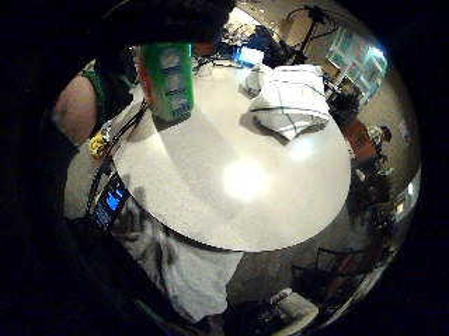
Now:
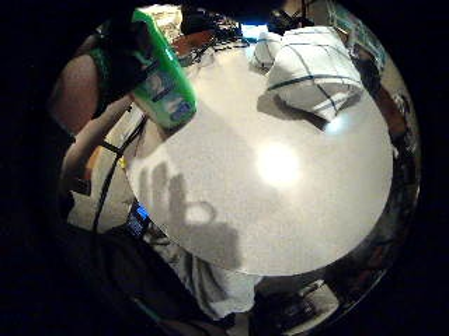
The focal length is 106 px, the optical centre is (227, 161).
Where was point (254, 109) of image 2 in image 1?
[236, 123]
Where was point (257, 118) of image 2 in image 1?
[237, 129]
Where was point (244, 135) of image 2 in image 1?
[227, 139]
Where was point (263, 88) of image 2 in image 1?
[246, 109]
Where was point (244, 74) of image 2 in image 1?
[234, 93]
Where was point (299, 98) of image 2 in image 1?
[270, 121]
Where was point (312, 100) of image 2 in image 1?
[279, 123]
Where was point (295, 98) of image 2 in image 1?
[267, 120]
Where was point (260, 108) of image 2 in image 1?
[240, 122]
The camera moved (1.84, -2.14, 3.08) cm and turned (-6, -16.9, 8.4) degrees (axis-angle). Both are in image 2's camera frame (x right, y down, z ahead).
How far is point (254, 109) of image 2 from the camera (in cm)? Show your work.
In image 1: (236, 123)
Lens distortion: too large to triangulate
Depth ≈ 12.4 cm
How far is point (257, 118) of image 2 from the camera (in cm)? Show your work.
In image 1: (237, 129)
Lens distortion: small
Without the rotation = (237, 129) rotated by (6, 16.9, -8.4) degrees = (265, 110)
Shift in x = 265 - 257 = 8 px, too small to triangulate
Depth ≈ 11.9 cm
